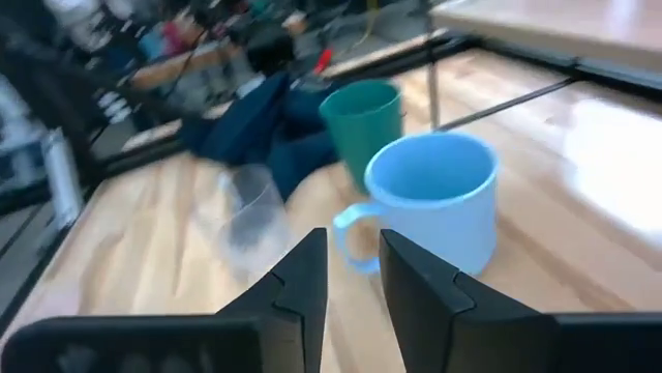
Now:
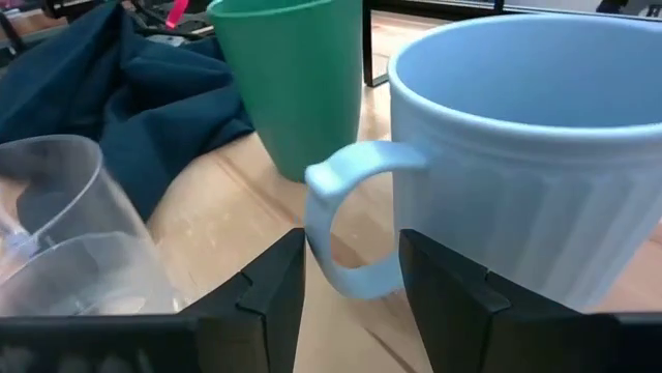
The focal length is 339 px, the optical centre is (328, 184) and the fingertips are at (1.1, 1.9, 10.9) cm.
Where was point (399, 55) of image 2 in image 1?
[375, 160]
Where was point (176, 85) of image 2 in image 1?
[310, 123]
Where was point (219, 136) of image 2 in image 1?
[327, 159]
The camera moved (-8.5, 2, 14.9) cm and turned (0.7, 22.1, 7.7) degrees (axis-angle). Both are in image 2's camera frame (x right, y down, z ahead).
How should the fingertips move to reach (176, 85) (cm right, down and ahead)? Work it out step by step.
Same point in image 1: (310, 123)
Lens distortion: small
Without the rotation = (310, 123) rotated by (-0.7, -22.1, -7.7) degrees = (160, 134)
Shift in y = 134 − 85 = 49 px
Pixels from centre = 134 − 184 = -50 px
Depth = (focal length × move down − pixels from centre × move ahead) / shift = (339 × 2 − (-50) × 14.9) / 49 = (678 − (-745)) / 49 = 1423 / 49 = 29.0 cm
Right of the camera ≈ -13.2 cm
Down from the camera ≈ -8.6 cm
From the fingertips = (right, down, depth) − fingertips = (-13.2, -8.6, 29.0) − (1.1, 1.9, 10.9) = (-14.3, -10.5, 18.1) cm
Between the fingers? no
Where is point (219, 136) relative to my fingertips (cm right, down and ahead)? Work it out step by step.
Same point in image 1: (327, 159)
Lens distortion: small
Without the rotation = (327, 159) rotated by (-0.7, -22.1, -7.7) degrees = (186, 171)
Shift in y = 171 − 136 = 35 px
Pixels from centre = 171 − 184 = -13 px
Depth = (focal length × move down − pixels from centre × move ahead) / shift = (339 × 2 − (-13) × 14.9) / 35 = (678 − (-193.7)) / 35 = 871.7 / 35 = 24.9 cm
Right of the camera = (x − centre x) × depth / focal length = (219 − 328) × 24.9 / 339 = -8.0 cm
Down from the camera = (y − centre y) × depth / focal length = (136 − 184) × 24.9 / 339 = -3.5 cm
From the fingertips = (right, down, depth) − fingertips = (-8.0, -3.5, 24.9) − (1.1, 1.9, 10.9) = (-9.1, -5.4, 14.0) cm
Between the fingers? no
